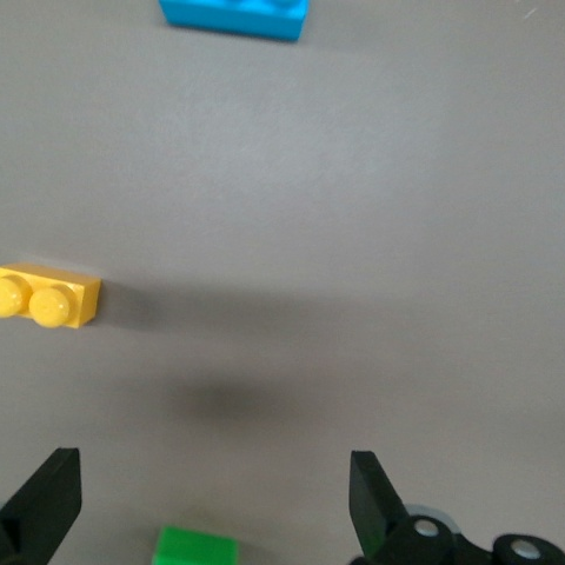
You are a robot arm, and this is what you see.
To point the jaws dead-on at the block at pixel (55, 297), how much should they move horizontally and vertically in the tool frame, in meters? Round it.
Left: 0.11 m, up: 0.04 m.
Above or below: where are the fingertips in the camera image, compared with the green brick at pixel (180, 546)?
Above.
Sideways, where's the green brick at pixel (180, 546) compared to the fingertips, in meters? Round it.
Left: 0.04 m.
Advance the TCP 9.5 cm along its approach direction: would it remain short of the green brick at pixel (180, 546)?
Yes.
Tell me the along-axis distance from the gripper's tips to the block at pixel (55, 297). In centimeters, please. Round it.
14 cm.
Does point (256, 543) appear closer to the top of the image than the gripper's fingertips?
No.
